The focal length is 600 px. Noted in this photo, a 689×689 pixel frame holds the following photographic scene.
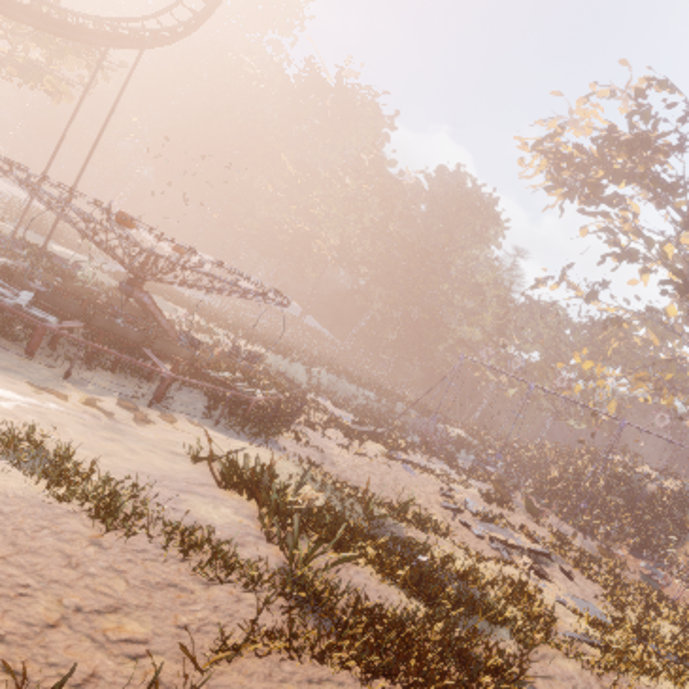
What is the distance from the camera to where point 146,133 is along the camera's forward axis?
8332 cm

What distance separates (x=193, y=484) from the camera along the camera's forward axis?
38.4 feet

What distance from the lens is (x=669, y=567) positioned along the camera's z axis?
25.2m

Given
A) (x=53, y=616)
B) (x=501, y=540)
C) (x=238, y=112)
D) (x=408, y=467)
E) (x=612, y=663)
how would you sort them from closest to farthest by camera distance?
(x=53, y=616)
(x=612, y=663)
(x=501, y=540)
(x=408, y=467)
(x=238, y=112)

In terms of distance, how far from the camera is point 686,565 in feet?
94.7

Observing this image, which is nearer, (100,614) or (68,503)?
(100,614)

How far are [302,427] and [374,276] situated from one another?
2149 inches

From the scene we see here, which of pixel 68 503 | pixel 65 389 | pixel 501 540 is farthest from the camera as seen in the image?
pixel 501 540

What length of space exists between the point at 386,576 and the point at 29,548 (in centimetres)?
609

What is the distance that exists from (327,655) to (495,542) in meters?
12.8

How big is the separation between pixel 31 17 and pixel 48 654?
27078mm

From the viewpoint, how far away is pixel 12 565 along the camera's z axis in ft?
22.9

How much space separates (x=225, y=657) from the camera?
6284 millimetres

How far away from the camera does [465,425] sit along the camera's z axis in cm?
5303

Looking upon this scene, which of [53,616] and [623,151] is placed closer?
[53,616]

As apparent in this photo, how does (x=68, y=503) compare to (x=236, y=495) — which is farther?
(x=236, y=495)

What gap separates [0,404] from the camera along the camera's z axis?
1180cm

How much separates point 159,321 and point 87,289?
9.85 feet

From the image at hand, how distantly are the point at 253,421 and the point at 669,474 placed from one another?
30.1m

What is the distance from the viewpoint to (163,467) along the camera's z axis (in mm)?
12014

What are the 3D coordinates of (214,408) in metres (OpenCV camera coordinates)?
(-3.46, 1.81, 17.33)

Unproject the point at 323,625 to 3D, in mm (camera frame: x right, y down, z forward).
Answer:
(-216, 3613, 7758)

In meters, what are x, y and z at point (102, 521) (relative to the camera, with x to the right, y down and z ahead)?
(-3.19, 2.42, 8.63)
